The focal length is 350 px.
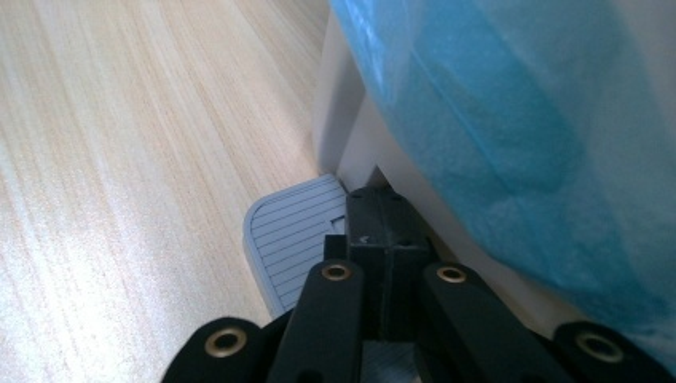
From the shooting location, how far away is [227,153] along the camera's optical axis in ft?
0.424

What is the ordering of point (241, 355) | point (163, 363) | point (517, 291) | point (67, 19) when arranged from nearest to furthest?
point (241, 355)
point (517, 291)
point (163, 363)
point (67, 19)

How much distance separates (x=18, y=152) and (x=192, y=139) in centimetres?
5.2

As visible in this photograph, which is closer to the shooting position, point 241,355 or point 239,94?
point 241,355

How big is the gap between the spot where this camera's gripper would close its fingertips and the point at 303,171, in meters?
0.033

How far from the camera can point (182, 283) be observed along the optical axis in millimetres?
102

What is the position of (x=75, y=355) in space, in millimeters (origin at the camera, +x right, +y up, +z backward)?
(-66, -42, -87)

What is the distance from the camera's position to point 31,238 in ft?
0.324

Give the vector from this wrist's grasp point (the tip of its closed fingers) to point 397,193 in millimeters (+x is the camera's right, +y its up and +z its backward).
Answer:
(7, 6, 23)

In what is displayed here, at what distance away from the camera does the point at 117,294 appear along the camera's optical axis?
0.317ft

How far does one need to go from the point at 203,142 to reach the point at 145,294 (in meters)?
0.057

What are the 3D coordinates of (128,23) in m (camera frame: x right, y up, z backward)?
(-0.093, 0.074, -0.152)

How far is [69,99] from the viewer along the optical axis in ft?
0.411

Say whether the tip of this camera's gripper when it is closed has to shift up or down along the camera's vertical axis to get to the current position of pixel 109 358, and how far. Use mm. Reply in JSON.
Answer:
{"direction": "down", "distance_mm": 36}

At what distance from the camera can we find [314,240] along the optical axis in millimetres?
107

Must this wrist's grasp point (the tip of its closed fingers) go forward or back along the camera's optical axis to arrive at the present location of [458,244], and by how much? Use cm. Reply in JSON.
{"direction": "back", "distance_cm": 3.6}

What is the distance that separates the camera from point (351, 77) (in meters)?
0.085

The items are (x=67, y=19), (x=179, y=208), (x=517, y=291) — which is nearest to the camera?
(x=517, y=291)

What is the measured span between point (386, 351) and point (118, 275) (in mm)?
78

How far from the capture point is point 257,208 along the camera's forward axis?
109 millimetres

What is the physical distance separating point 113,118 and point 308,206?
3.14 inches

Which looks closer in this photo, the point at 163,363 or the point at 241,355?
the point at 241,355

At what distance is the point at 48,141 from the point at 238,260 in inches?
3.00

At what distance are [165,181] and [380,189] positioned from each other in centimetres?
7.5

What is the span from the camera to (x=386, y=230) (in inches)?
2.95

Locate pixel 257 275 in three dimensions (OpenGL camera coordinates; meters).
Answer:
(-0.023, -0.024, -0.101)
